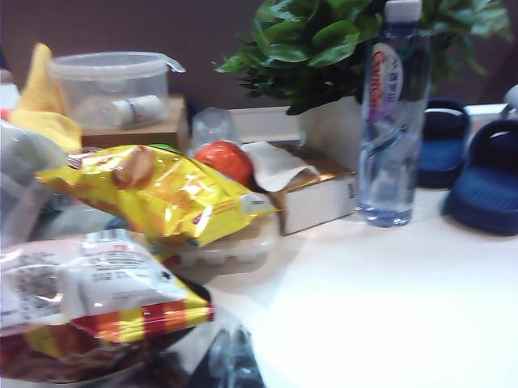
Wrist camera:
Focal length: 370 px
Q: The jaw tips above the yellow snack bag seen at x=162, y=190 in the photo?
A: no
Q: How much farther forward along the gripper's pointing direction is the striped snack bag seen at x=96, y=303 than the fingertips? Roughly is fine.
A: about 7 centimeters
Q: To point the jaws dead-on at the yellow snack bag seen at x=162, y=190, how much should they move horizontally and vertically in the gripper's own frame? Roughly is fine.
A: 9 centimeters to the left / 9 centimeters down
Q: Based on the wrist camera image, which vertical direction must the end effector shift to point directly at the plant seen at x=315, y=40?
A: up
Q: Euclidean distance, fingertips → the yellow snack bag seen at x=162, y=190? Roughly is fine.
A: about 25 centimeters
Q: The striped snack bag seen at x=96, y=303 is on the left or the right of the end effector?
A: left
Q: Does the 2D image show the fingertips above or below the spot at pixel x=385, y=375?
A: above
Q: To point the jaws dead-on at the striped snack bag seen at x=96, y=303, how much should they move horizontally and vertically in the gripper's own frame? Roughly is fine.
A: 8 centimeters to the left / 7 centimeters down
